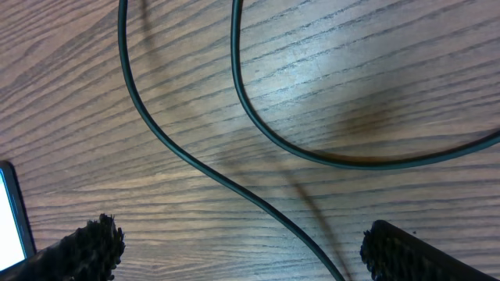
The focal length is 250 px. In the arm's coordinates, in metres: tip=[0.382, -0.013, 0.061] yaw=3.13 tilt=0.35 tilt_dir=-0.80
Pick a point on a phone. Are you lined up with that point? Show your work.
Phone: at (18, 250)
Where the gripper would land: (275, 175)
Offset right in the image ≈ -0.233 m
Offset up in the image ≈ -0.092 m
Image right, in the arm's axes = (cos(yaw), sin(yaw)) = (cos(3.13), sin(3.13)) = (-1.000, 0.012)
Image up, in the arm's axes = (-sin(yaw), cos(yaw)) = (-0.012, -1.000)
Move = offset right × image right + offset up × image up = -0.233 × (-1.000, 0.012) + (-0.092) × (-0.012, -1.000) = (0.234, 0.089) m
New position = tip + move = (0.382, -0.013) + (0.234, 0.089) = (0.616, 0.076) m
Distance to move = √(0.234² + 0.089²) = 0.250 m
Lined up (within 0.02 m)? 0.250 ≥ 0.02, so no
